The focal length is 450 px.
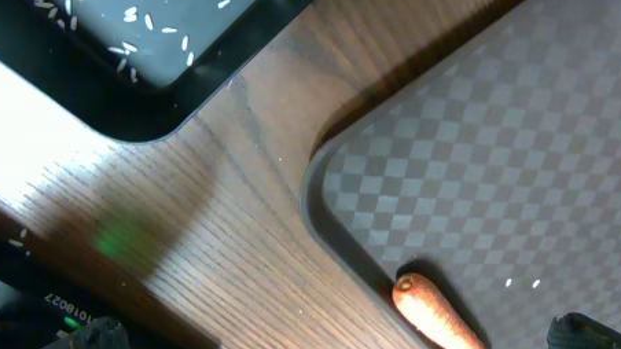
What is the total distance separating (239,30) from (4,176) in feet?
0.45

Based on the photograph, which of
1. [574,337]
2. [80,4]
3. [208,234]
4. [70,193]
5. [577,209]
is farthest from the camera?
[577,209]

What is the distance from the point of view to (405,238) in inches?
11.04

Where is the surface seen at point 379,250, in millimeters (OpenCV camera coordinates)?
(45, 49, 283)

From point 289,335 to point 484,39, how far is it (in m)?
0.23

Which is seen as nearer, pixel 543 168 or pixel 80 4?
pixel 80 4

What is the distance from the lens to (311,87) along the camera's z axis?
8.91 inches

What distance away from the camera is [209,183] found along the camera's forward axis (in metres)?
0.24

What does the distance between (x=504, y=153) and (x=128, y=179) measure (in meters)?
0.21

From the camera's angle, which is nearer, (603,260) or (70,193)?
(70,193)

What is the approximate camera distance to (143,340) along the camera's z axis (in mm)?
280

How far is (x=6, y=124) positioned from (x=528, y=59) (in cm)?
26.0

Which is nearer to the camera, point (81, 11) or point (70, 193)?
point (81, 11)

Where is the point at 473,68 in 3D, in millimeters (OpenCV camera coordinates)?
(85, -56, 229)

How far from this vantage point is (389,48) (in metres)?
0.22

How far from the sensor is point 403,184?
26.1cm

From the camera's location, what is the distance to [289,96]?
22.7cm

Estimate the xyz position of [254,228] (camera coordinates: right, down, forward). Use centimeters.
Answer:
(-3.2, 3.2, 26.3)

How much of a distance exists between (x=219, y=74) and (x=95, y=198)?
10.0 cm

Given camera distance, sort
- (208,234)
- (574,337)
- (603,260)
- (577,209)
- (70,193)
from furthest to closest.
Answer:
(603,260)
(577,209)
(208,234)
(70,193)
(574,337)

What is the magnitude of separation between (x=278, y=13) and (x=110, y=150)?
10.9 centimetres

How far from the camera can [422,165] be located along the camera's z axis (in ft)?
0.84

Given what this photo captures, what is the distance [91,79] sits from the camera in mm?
198
